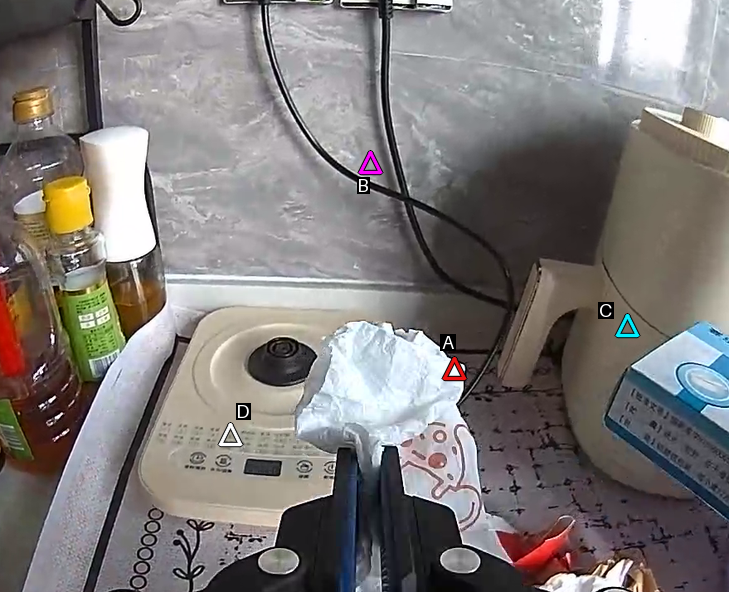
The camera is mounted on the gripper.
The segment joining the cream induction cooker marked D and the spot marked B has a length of 248 mm.
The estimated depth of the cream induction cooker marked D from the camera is 336 mm.
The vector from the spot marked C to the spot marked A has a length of 228 mm.
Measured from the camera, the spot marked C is 311 mm away.
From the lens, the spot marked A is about 141 mm away.
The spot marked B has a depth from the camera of 426 mm.
